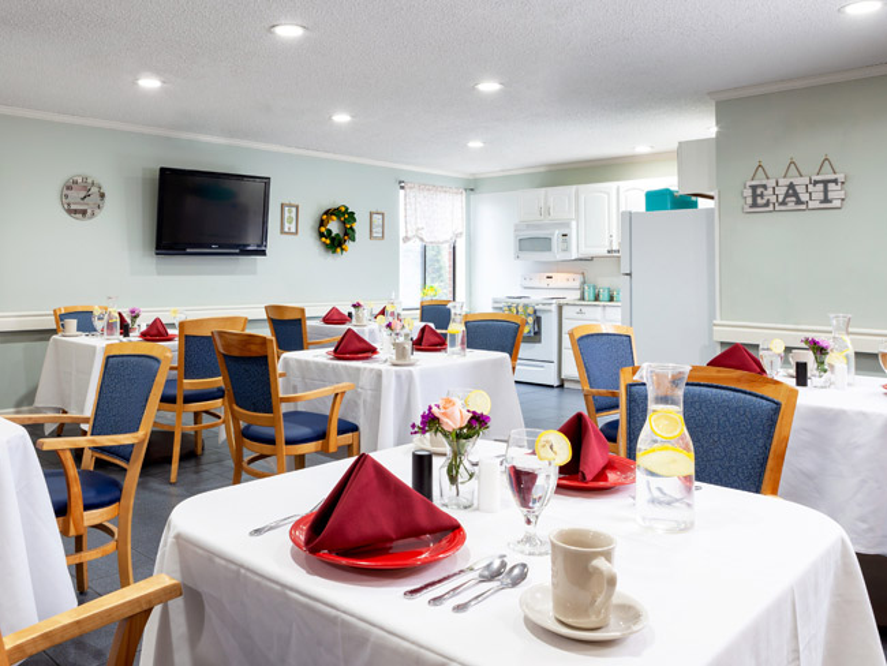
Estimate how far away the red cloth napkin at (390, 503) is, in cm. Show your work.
Endpoints: (307, 527), (461, 527)
Real size ≈ 23.0 cm
Size in pixels = 461 - 307 = 154 px
Focal length ≈ 730 px
Distance = focal length · real size / size in pixels = 730 · 23.0 / 154 = 109.0 cm
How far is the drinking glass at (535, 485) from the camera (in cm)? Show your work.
Endpoints: (531, 429), (531, 556)
Real size ≈ 18.8 cm
Size in pixels = 556 - 429 = 127 px
Distance = focal length · real size / size in pixels = 730 · 18.8 / 127 = 108.1 cm
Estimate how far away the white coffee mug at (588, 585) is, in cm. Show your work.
Endpoints: (582, 528), (585, 630)
Real size ≈ 11.9 cm
Size in pixels = √((585 - 582)² + (630 - 528)²) = 102 px
Distance = focal length · real size / size in pixels = 730 · 11.9 / 102 = 85.2 cm
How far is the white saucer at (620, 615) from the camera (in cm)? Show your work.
Endpoints: (520, 607), (646, 619)
Real size ≈ 14.9 cm
Size in pixels = √((646 - 520)² + (619 - 607)²) = 127 px
Distance = focal length · real size / size in pixels = 730 · 14.9 / 127 = 85.6 cm
